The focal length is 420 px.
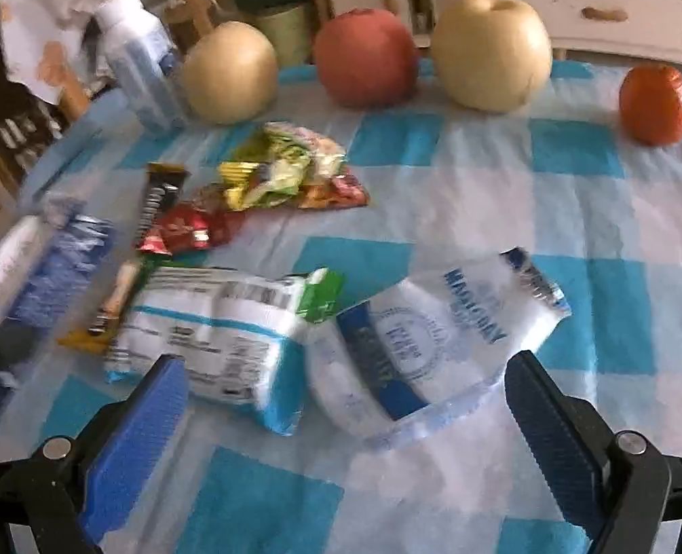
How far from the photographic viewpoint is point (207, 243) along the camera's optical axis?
213 mm

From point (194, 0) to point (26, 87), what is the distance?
61.4cm

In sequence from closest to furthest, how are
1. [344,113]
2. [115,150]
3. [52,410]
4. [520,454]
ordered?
[520,454] → [52,410] → [344,113] → [115,150]

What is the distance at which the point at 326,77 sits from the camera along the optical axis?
265 mm

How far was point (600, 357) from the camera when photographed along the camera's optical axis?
0.137 meters

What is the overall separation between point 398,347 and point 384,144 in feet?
0.493

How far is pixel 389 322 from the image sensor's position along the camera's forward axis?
145 mm

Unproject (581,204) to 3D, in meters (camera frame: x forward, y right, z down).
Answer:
(0.182, 0.120, -0.035)

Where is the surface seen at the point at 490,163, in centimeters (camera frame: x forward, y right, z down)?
(21.4, 8.2, -6.1)

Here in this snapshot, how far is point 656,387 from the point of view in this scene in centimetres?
12.2

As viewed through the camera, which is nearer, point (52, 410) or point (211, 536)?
point (211, 536)

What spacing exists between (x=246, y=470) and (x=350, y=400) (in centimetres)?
5.2

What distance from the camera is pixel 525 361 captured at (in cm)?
10.1

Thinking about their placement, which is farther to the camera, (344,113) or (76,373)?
(344,113)

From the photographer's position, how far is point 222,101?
0.926 ft

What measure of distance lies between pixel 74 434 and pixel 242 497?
0.101m

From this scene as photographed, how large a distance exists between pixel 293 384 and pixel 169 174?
0.612 ft

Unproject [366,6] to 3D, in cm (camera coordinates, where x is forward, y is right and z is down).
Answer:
(105.7, 7.4, -80.1)

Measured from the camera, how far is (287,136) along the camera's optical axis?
0.612 ft

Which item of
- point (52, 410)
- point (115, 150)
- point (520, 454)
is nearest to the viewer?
point (520, 454)

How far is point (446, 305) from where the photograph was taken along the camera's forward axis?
5.74 inches

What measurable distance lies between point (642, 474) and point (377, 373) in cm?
9.2
